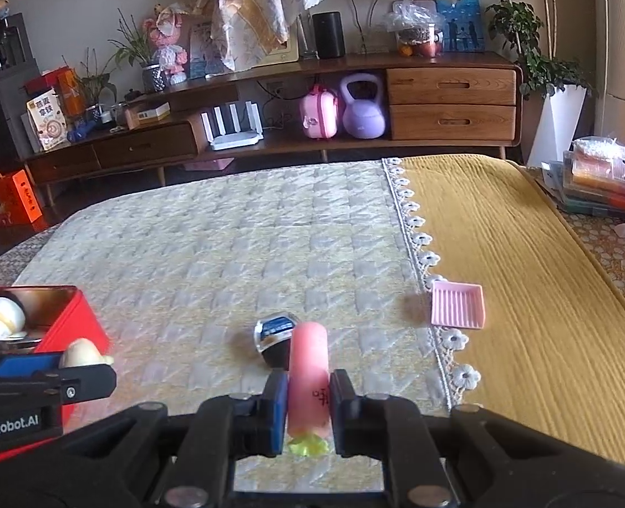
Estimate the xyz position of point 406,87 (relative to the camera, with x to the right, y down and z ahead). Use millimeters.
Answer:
(349, -628, 1438)

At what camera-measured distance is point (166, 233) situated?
1.619 ft

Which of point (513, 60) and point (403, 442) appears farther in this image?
point (513, 60)

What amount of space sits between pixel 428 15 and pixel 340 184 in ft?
4.143

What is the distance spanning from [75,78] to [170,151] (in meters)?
0.887

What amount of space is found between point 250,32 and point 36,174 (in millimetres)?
1439

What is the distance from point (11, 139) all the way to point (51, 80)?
1.331 ft

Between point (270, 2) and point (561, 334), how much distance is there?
1.702 m

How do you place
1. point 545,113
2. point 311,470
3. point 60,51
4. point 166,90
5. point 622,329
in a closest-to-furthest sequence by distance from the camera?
point 311,470
point 622,329
point 545,113
point 166,90
point 60,51

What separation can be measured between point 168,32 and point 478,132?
1458 mm

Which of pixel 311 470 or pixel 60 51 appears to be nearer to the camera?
pixel 311 470

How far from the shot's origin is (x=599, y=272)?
0.323 metres

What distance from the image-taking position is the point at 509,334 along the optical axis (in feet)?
0.930

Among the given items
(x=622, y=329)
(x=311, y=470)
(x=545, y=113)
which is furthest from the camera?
(x=545, y=113)

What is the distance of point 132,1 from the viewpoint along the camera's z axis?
1658 millimetres

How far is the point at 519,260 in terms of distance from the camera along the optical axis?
356 mm

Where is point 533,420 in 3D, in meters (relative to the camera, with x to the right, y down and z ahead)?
(0.141, 0.103, 0.219)

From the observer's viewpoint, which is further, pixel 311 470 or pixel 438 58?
pixel 438 58

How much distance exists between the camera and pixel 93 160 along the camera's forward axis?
184.8 cm

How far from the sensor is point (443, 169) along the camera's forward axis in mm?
534

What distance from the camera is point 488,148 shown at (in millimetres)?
1547

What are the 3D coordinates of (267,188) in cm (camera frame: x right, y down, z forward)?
(-6.1, -8.9, 55.6)

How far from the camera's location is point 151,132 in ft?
5.638
